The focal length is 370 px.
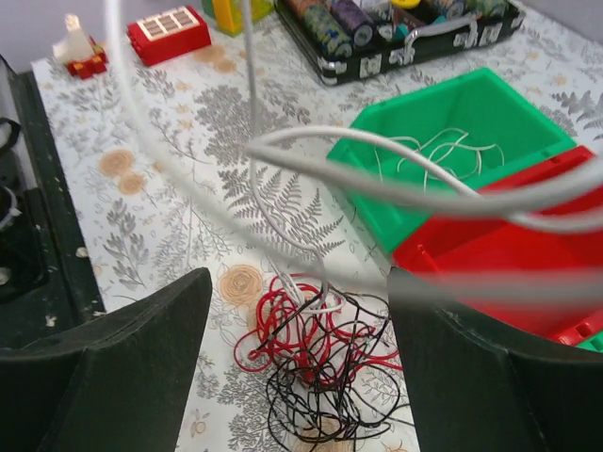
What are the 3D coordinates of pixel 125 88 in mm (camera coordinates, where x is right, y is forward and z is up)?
(-233, 485, 188)

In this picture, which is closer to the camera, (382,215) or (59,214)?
(382,215)

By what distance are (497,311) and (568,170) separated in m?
0.13

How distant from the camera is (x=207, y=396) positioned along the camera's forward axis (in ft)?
0.93

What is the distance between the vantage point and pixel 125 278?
33.8cm

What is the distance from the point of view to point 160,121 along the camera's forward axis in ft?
1.47

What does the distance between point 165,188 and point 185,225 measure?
5.6 centimetres

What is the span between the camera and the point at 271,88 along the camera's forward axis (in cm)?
47.7

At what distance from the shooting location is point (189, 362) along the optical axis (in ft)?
0.40

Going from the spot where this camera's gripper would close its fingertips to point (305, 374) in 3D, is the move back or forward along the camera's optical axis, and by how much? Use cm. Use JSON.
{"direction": "forward", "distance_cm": 13.8}

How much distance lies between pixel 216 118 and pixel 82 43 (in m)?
0.22

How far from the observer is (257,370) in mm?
292

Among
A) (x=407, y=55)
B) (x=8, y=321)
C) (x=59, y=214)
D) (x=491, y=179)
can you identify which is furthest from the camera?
(x=407, y=55)

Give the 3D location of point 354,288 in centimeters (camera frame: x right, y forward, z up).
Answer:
(4.7, 32.8, -5.2)

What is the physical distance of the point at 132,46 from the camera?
534 millimetres

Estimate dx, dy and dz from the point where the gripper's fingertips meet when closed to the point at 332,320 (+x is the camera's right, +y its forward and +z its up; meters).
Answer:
(0.027, 0.161, -0.057)

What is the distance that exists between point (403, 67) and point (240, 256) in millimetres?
344

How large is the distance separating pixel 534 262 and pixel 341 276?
177mm

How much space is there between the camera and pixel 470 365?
0.08 metres

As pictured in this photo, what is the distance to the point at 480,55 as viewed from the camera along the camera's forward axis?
507 millimetres

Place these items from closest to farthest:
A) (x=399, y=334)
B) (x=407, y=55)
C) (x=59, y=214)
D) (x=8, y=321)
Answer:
(x=399, y=334), (x=8, y=321), (x=59, y=214), (x=407, y=55)

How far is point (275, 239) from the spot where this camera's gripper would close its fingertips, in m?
0.21

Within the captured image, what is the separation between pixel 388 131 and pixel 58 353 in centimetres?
34.8

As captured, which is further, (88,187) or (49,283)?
(88,187)

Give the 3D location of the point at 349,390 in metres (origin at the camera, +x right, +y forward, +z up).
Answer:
(0.036, 0.283, -0.123)

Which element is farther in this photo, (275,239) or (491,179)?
(275,239)

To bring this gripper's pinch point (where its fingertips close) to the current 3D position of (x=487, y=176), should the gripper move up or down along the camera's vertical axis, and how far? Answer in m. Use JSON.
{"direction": "up", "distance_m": 0.062}
